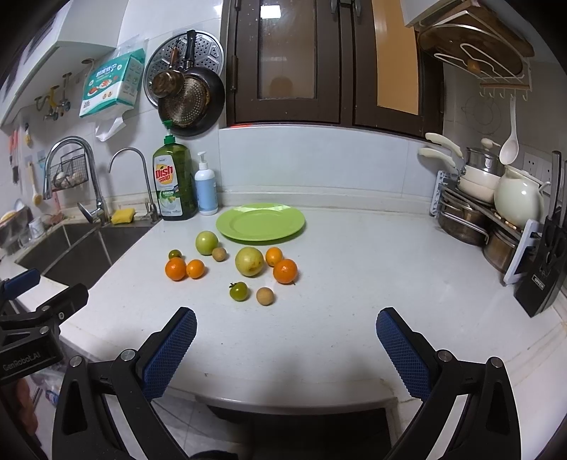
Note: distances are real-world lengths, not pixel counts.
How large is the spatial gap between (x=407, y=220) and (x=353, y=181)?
0.210 metres

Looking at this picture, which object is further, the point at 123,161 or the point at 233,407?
the point at 123,161

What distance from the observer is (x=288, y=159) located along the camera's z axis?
61.5 cm

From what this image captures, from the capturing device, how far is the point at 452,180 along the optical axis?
555 mm

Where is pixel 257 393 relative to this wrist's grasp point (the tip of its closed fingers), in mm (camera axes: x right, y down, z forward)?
(-33, 127, 66)

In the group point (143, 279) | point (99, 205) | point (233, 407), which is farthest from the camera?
point (99, 205)

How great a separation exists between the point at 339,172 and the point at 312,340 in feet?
1.691

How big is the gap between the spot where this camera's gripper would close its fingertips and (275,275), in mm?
227

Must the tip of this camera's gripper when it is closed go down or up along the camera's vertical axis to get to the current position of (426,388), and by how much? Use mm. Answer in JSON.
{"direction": "down", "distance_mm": 18}

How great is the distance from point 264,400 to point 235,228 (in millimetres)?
406

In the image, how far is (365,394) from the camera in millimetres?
188

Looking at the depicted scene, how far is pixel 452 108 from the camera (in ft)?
1.570

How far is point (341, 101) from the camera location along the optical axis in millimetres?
572

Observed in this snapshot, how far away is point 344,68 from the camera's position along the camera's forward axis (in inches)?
20.05

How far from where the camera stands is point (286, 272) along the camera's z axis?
0.344 meters

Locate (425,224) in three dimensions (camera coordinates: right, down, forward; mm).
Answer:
(438, -59, 588)

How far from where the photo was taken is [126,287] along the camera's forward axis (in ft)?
1.077

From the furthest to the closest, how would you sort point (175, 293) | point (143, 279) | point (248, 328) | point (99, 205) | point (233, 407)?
1. point (99, 205)
2. point (143, 279)
3. point (175, 293)
4. point (248, 328)
5. point (233, 407)

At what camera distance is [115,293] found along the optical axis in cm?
31.1

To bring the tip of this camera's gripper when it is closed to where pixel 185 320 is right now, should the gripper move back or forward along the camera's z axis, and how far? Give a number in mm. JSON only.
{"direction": "back", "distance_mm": 34}

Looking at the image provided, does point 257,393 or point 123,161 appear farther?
point 123,161

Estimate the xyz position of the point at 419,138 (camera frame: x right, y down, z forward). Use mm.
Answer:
(466, -368, 600)

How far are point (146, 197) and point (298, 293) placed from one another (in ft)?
2.234

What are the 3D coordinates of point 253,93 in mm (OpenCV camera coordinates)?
(-103, -474, 572)

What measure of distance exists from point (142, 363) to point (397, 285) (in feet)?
1.275

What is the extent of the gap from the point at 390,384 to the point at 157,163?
0.682 meters
